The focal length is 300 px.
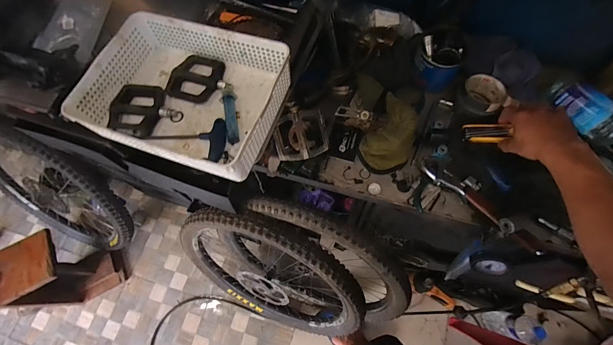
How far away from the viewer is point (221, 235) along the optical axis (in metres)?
1.103

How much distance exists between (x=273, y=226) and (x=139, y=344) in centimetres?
94.8

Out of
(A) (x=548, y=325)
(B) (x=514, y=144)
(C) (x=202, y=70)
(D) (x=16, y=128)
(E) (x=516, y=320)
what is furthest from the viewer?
(A) (x=548, y=325)

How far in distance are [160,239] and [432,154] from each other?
1294 mm

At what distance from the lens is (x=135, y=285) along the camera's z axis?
1.325 m

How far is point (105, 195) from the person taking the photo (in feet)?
3.439

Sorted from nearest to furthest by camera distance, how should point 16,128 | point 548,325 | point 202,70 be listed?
point 202,70 < point 16,128 < point 548,325

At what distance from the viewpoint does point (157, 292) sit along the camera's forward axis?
4.329 feet

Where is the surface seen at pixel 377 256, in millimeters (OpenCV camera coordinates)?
(184, 216, 771)

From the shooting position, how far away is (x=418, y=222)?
2.242 feet

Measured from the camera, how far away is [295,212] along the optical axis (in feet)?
2.532

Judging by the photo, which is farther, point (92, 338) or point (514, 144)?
point (92, 338)

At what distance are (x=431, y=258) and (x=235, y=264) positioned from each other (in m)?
0.873

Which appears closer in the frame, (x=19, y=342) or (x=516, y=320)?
(x=516, y=320)

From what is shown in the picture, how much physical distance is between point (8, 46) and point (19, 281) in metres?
0.745

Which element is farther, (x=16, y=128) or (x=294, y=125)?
(x=16, y=128)

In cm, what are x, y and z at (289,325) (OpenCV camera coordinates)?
(-6.9, 63.0, 123.1)

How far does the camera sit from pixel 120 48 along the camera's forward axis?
55.8 centimetres

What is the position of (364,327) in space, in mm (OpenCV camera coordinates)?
(235, 631, 1214)

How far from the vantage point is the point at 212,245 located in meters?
1.357

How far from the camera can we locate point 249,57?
1.850 feet

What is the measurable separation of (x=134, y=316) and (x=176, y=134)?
1.120m

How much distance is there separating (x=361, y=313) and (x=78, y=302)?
3.999 ft
